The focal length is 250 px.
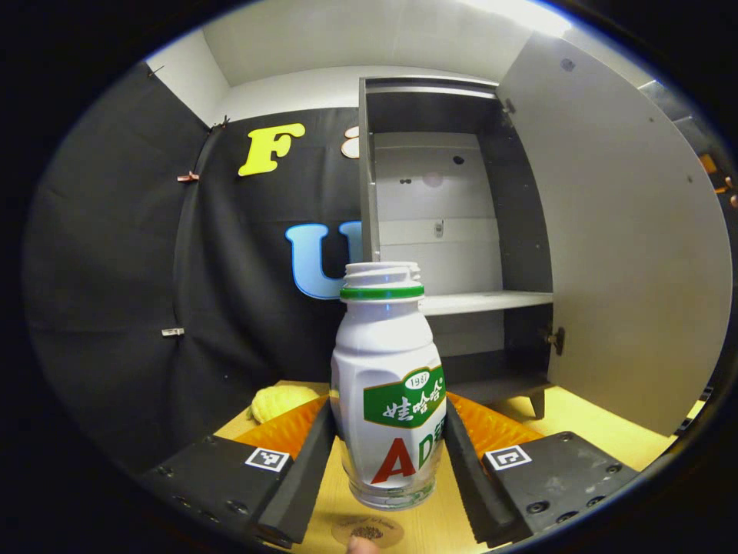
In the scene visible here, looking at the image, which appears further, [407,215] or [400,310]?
[407,215]

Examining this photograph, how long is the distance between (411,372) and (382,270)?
0.159 feet

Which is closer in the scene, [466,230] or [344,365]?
[344,365]

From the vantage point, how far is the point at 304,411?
113 mm

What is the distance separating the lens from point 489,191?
13.18 inches

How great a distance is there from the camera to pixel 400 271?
0.327 ft

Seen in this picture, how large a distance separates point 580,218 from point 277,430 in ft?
0.861

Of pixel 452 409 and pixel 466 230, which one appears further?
pixel 466 230

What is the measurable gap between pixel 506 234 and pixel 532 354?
182 mm

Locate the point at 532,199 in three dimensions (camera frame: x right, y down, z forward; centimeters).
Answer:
(17.6, -9.7, 21.2)

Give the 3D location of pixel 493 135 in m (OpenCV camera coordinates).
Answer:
(0.176, -0.236, 0.268)

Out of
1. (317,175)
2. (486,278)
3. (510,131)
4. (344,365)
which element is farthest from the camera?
(317,175)

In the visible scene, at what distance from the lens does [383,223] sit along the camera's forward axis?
347 mm

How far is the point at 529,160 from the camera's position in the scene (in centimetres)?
19.8

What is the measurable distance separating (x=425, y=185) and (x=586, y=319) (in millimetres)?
301

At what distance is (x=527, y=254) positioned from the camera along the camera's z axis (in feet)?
0.789

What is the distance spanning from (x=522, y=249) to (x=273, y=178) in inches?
20.30

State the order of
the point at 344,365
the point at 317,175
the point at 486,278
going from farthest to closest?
the point at 317,175 → the point at 486,278 → the point at 344,365

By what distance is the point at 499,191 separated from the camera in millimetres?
297

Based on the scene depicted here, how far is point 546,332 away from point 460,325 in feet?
0.475

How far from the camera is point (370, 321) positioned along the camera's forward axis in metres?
0.099

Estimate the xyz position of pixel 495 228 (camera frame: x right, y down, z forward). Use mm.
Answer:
(192, -85, 334)

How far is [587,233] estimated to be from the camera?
0.439 ft
